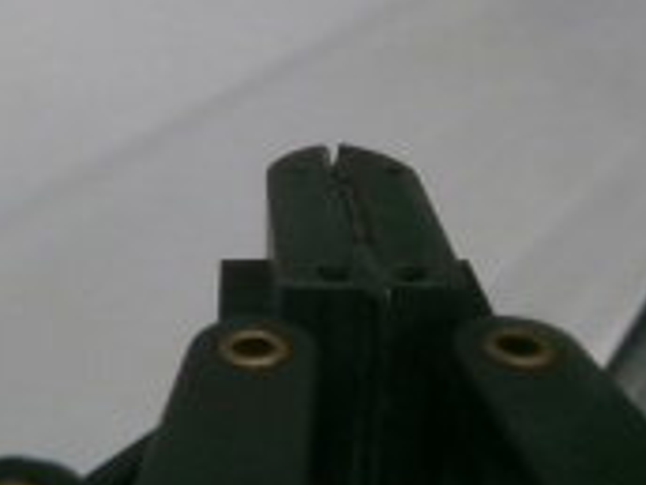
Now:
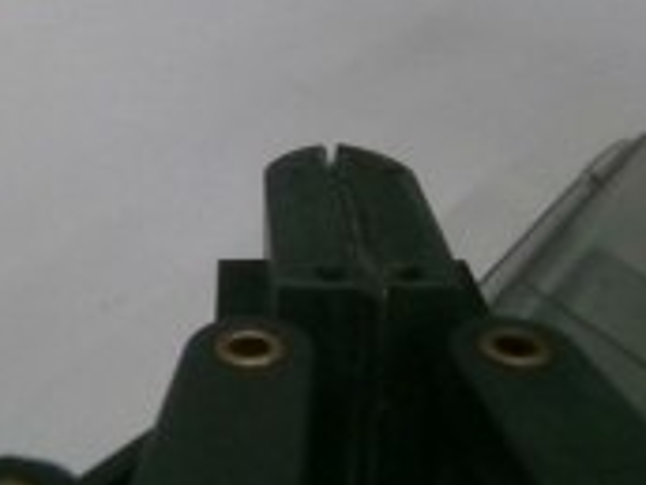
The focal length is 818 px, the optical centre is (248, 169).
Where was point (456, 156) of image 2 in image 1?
[612, 147]
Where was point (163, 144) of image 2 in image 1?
[287, 122]
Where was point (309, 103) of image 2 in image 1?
[444, 81]
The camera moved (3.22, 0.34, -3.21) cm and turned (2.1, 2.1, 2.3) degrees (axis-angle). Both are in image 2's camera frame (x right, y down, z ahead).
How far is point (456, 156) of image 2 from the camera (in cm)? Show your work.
Match in image 1: (612, 147)
Lens distortion: small
With the camera's turn undone = (612, 147) rotated by (-2.1, -2.1, -2.3) degrees = (576, 163)
Parallax in x = 576 − 456 = 120 px
Pixels from centre = 576 − 248 = 328 px
Depth = (focal length × move right − pixels from centre × move ahead) ÷ parallax = (818 × 3.22 − 328 × (-3.21)) ÷ 120 = (2633.96 − (-1052.88)) ÷ 120 = 3686.84 ÷ 120 = 30.7 cm
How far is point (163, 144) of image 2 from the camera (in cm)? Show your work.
Match in image 1: (287, 122)
Lens distortion: small
With the camera's turn undone = (287, 122) rotated by (-2.1, -2.1, -2.3) degrees = (256, 151)
Parallax in x = 256 − 163 = 93 px
Pixels from centre = 256 − 248 = 8 px
Depth = (focal length × move right − pixels from centre × move ahead) ÷ parallax = (818 × 3.22 − 8 × (-3.21)) ÷ 93 = (2633.96 − (-25.68)) ÷ 93 = 2659.64 ÷ 93 = 28.6 cm
